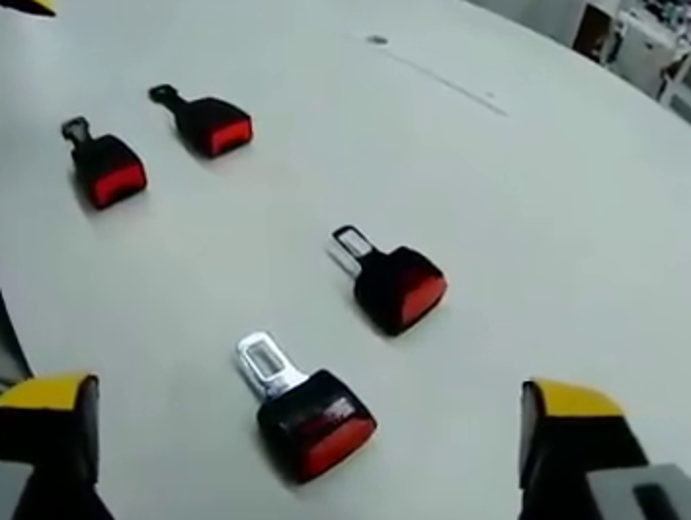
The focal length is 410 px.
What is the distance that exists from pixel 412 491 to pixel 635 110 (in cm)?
87.1

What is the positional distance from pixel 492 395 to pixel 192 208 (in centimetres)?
25.7

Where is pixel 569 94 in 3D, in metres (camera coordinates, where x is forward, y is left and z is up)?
(0.628, -0.415, 0.278)

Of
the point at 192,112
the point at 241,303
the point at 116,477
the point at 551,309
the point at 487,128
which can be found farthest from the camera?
the point at 487,128

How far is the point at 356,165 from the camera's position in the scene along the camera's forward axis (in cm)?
37.4

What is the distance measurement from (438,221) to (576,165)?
260 mm

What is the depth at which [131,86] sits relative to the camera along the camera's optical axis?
40.9 centimetres

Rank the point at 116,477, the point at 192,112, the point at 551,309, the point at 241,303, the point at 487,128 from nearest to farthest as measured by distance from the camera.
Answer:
1. the point at 116,477
2. the point at 241,303
3. the point at 551,309
4. the point at 192,112
5. the point at 487,128

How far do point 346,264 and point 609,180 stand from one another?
0.393 meters

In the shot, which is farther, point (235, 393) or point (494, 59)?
point (494, 59)

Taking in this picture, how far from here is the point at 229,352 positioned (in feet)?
0.777

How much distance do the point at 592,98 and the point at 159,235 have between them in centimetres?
77.3

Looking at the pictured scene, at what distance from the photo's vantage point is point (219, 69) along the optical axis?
46.4 centimetres

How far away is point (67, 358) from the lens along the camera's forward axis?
20.6 cm

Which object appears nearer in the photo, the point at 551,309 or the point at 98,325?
the point at 98,325

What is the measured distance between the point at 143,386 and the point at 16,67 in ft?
1.780

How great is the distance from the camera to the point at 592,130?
1.793 feet

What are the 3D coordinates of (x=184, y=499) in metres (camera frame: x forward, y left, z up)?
(0.176, 0.077, -0.127)

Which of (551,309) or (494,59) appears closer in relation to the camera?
(551,309)

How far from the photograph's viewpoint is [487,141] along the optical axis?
0.448 meters

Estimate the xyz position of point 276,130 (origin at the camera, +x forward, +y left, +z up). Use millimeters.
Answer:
(391, 67, 128)

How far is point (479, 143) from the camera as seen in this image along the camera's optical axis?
442 mm

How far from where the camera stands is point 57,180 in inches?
11.54
